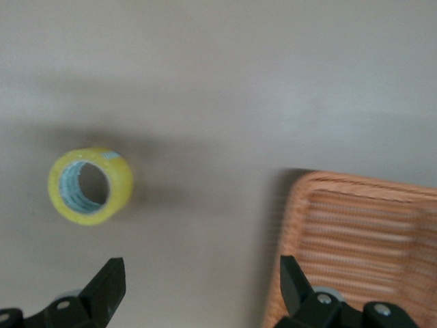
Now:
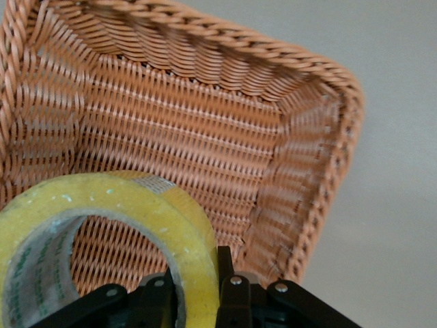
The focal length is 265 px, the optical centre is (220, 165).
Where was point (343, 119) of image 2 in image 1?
out of view
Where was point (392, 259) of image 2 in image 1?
out of view
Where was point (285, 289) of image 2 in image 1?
on the gripper
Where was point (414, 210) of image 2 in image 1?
out of view
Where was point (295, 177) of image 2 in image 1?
out of view
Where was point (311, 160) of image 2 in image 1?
out of view
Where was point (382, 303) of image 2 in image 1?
out of view
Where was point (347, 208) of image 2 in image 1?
out of view
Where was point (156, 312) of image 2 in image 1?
on the gripper
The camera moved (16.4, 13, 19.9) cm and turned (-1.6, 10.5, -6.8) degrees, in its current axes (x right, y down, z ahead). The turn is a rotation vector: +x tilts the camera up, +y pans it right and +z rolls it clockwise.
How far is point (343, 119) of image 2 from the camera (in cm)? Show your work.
Match in image 1: out of view, so can't triangulate
Depth by eye ≈ 18.8 cm
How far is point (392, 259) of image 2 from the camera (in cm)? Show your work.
Match in image 1: out of view, so can't triangulate
Depth by eye ≈ 28.9 cm
